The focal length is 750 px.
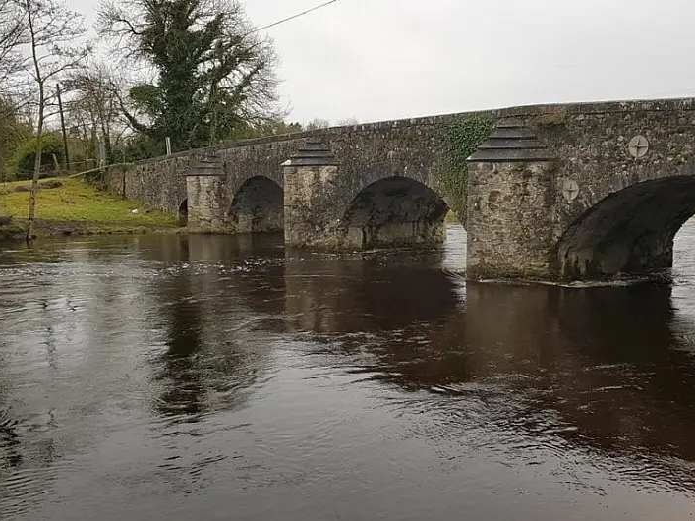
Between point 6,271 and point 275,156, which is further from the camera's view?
point 275,156

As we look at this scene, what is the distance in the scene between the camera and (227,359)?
9.57m

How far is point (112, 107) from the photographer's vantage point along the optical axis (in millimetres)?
42468

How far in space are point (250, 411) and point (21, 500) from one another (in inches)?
97.1

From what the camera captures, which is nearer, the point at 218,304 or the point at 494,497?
the point at 494,497

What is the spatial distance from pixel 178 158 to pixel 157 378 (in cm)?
2566

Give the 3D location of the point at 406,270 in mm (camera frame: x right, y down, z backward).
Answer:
(1426, 249, -18097)

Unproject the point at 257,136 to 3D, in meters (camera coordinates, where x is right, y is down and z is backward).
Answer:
(-4.89, -6.73, -40.58)

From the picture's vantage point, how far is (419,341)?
34.4 feet

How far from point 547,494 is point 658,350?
513 centimetres

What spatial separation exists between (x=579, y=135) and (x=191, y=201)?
19.7m

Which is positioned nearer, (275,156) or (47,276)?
(47,276)

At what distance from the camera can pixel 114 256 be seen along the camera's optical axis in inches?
867

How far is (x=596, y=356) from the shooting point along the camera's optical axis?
9.65 m

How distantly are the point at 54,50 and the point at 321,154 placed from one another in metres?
11.1

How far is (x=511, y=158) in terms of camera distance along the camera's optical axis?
14.6 metres

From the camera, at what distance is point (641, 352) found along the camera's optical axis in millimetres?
9855

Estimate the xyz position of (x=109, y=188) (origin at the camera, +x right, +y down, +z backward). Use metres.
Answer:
(-12.59, -3.82, -39.77)

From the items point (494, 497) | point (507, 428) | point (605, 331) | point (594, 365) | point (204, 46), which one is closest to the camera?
point (494, 497)

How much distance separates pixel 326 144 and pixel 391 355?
13.2 meters

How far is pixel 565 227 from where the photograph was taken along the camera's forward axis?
14251 mm

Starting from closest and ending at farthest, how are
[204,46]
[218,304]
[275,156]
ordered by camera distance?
[218,304] < [275,156] < [204,46]

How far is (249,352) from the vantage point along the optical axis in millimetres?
9950
